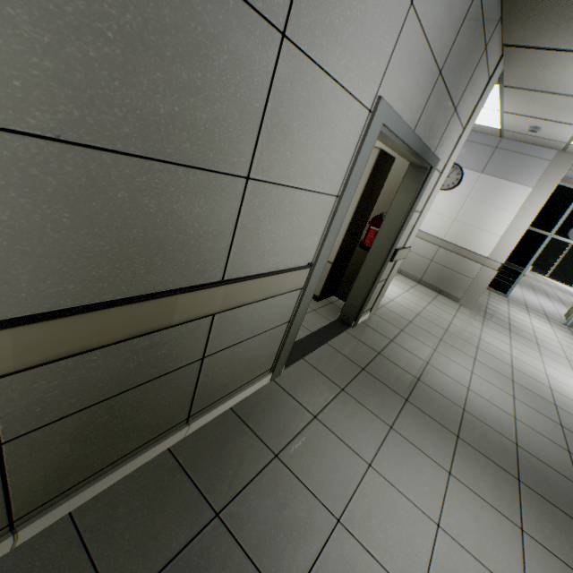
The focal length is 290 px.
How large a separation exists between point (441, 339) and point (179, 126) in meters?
4.67

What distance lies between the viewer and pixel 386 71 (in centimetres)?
155

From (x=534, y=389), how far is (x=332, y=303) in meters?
2.99

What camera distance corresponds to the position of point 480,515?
78.6 inches

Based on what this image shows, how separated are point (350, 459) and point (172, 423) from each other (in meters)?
1.27

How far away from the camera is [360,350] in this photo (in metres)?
3.40

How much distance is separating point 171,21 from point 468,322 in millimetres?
6295

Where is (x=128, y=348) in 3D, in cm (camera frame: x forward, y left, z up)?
(115, 64, -25)

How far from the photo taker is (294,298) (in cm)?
209

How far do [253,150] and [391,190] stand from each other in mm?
3223

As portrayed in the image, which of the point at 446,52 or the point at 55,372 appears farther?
the point at 446,52

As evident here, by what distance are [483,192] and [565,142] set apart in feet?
4.52

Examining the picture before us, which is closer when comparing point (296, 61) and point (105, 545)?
point (296, 61)

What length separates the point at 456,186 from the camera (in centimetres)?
613

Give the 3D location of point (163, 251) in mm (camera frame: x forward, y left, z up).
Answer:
(1051, 452, 130)

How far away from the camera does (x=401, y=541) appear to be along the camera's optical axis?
169 centimetres

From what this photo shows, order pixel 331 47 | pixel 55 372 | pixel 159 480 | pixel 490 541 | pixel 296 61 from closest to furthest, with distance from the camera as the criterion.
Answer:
pixel 55 372 < pixel 296 61 < pixel 331 47 < pixel 159 480 < pixel 490 541

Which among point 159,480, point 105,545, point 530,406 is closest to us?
point 105,545

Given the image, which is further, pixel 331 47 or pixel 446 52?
pixel 446 52

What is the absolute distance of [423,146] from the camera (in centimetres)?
248

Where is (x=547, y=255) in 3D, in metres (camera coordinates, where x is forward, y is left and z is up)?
(17.80, -16.21, 1.92)

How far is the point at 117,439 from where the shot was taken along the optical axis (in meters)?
1.38

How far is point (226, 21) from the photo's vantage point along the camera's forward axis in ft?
2.72
